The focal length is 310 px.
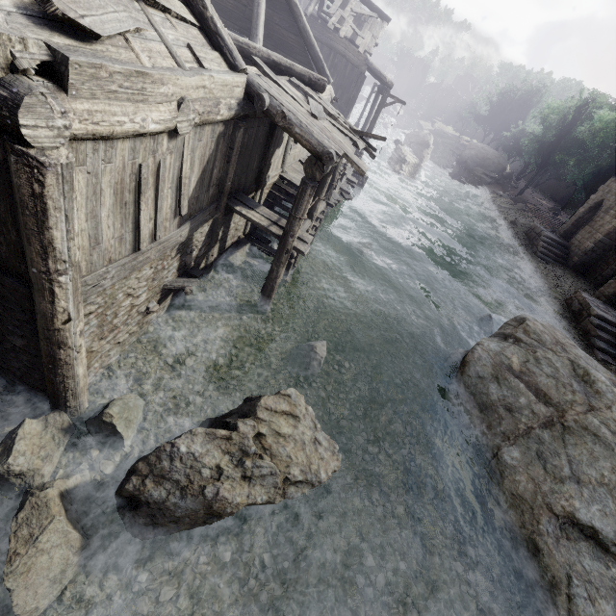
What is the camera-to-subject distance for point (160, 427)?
6.48 metres

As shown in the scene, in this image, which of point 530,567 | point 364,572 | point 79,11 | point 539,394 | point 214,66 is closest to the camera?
point 79,11

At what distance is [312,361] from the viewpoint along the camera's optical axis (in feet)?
29.9

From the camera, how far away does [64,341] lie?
15.4ft

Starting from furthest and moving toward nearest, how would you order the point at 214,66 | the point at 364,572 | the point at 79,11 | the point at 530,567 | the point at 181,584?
the point at 530,567, the point at 364,572, the point at 214,66, the point at 181,584, the point at 79,11

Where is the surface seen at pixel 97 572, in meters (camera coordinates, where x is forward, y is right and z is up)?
(4.75, -3.25, -4.08)

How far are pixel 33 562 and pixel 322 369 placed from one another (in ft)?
23.1

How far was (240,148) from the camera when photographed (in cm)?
801

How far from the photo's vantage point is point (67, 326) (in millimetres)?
4590

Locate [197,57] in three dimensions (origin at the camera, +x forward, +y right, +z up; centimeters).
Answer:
(546, -196, 445)

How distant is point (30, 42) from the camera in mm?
3027

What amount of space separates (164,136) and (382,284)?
38.1 ft

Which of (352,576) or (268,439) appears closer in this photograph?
(268,439)

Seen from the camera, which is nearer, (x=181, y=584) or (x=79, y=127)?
(x=79, y=127)

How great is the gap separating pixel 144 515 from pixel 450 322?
45.6ft

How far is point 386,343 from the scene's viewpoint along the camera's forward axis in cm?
1163

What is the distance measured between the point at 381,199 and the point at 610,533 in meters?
22.2

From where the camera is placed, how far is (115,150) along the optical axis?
4.34 metres

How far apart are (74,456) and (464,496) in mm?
9253

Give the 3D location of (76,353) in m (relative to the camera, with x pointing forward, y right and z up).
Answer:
(5.02, -3.78, -0.75)

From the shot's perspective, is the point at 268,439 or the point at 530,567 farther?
the point at 530,567

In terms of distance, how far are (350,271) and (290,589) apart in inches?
447

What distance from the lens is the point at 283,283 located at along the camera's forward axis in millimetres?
11500
